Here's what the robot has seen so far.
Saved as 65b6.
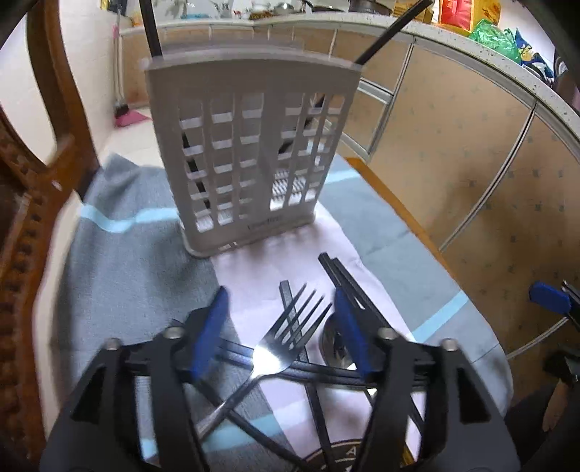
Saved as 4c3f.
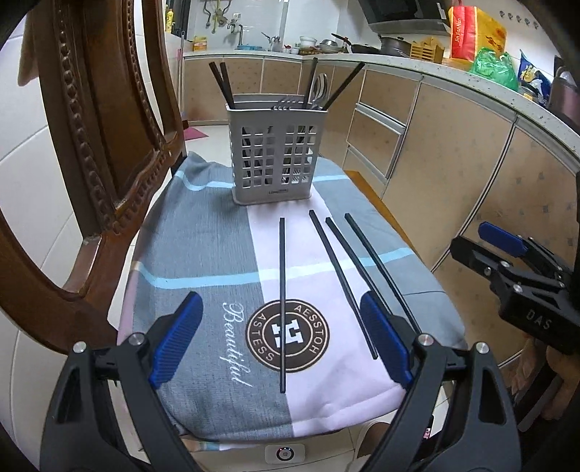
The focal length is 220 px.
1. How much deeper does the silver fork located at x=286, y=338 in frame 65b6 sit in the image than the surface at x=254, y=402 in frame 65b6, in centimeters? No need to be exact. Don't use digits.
three centimetres
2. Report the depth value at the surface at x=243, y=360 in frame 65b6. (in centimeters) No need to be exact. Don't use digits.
fourteen centimetres
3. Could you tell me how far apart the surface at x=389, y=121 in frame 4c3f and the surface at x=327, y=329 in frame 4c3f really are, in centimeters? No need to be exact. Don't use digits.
eighty-seven centimetres
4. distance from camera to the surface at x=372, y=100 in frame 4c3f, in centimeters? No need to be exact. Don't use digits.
eighty-six centimetres
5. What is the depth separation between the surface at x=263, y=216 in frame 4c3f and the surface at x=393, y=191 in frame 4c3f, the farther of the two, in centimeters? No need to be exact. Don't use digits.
forty-nine centimetres
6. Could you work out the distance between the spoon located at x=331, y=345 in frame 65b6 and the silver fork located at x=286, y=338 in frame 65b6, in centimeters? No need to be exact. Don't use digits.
three centimetres
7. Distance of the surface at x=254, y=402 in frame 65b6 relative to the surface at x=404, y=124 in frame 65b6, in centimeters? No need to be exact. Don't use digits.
seventy-four centimetres
